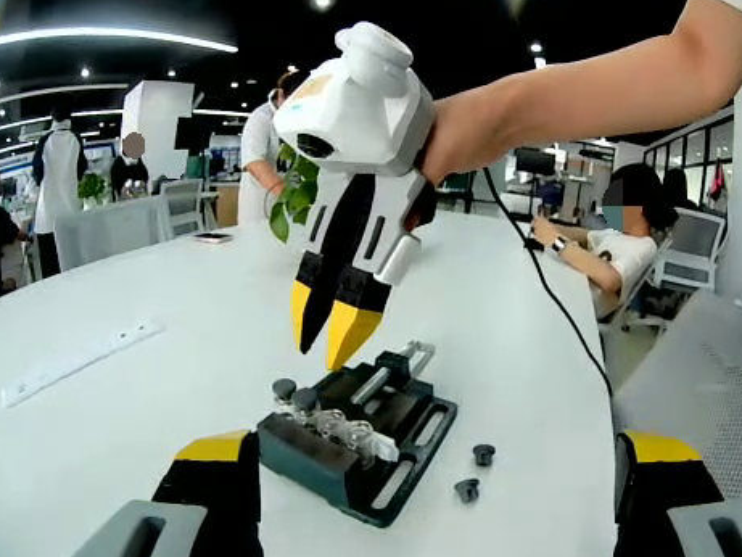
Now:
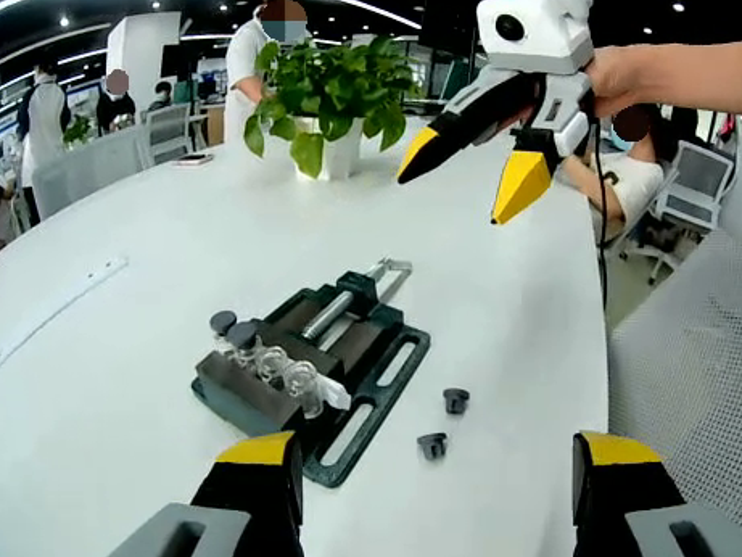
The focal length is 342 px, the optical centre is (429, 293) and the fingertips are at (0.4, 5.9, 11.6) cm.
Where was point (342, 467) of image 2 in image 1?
[391, 510]
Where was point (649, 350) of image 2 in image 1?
[649, 409]
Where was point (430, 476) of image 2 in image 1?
[468, 515]
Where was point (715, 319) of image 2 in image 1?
[712, 371]
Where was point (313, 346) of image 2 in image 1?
[361, 411]
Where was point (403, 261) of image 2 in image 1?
[427, 343]
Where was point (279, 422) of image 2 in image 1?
[337, 469]
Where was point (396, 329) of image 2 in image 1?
[427, 400]
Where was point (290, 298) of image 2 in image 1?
[330, 373]
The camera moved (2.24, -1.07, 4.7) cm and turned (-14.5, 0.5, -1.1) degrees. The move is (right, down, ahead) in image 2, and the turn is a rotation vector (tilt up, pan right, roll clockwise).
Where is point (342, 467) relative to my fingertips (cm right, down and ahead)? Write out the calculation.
In image 1: (391, 510)
Lens distortion: too large to triangulate
Depth by eye ≈ 18.2 cm
Right of the camera ≈ -5.3 cm
Down from the camera ≈ 10.6 cm
From the fingertips = (right, down, depth) − fingertips = (-5.3, 10.6, 18.2) − (0.4, 5.9, 11.6) = (-5.7, 4.7, 6.6) cm
Between the fingers? no
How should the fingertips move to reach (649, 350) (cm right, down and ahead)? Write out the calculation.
In image 1: (649, 409)
Lens distortion: too large to triangulate
Depth by eye ≈ 25.6 cm
Right of the camera ≈ 19.6 cm
Down from the camera ≈ 5.1 cm
From the fingertips = (right, down, depth) − fingertips = (19.6, 5.1, 25.6) − (0.4, 5.9, 11.6) = (19.2, -0.8, 14.0) cm
Between the fingers? no
